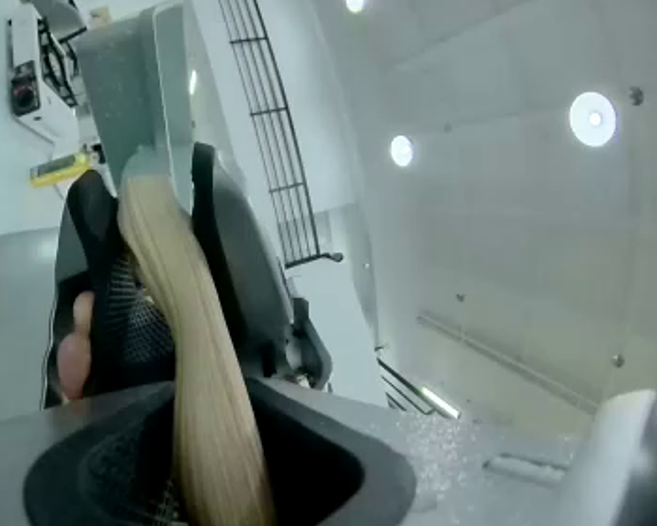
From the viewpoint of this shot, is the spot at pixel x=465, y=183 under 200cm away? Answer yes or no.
no
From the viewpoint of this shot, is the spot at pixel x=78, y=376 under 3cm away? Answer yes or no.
no
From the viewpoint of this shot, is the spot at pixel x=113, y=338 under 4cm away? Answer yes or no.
no
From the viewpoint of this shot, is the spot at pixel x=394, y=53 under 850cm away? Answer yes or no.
yes
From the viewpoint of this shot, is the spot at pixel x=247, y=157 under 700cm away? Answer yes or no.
yes
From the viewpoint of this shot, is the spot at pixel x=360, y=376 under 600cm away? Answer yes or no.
yes
